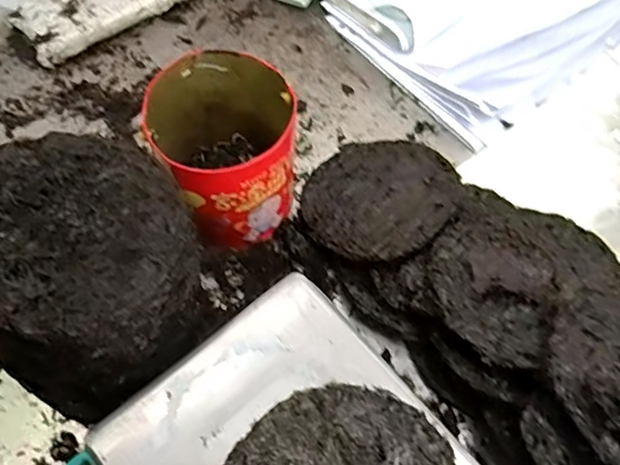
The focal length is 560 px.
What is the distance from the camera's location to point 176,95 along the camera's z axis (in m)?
0.651

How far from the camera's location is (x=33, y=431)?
60.7 centimetres

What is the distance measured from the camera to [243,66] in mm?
657

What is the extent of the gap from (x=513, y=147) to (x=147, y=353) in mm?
584

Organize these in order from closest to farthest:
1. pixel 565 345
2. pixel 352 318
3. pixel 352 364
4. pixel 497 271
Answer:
pixel 352 364, pixel 565 345, pixel 497 271, pixel 352 318

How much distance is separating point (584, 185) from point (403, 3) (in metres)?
0.393

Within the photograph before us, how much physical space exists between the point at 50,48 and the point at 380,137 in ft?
1.667

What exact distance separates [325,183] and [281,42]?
0.939 ft

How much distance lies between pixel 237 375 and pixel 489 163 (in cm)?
49.2

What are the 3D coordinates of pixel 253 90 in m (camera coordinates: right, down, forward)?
(-0.071, -0.177, 0.693)

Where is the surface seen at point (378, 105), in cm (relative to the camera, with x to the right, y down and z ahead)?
(10.2, -19.1, 83.9)

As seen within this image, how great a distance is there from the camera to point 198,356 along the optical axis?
48.4 centimetres

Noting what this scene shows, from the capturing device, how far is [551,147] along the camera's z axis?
2.719 ft

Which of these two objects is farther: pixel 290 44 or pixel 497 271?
pixel 290 44

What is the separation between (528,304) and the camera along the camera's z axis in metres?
0.580

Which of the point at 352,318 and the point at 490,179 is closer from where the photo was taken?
the point at 352,318

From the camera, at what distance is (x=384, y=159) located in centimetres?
74.8

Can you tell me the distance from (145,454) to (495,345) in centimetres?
34.7

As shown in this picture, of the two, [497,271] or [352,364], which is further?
[497,271]

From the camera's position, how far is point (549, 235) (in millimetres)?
635

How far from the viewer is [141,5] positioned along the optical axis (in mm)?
877

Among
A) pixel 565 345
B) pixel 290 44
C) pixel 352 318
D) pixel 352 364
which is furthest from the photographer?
pixel 290 44

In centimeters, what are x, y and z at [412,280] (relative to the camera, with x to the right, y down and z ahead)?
(11.7, 5.5, 63.9)
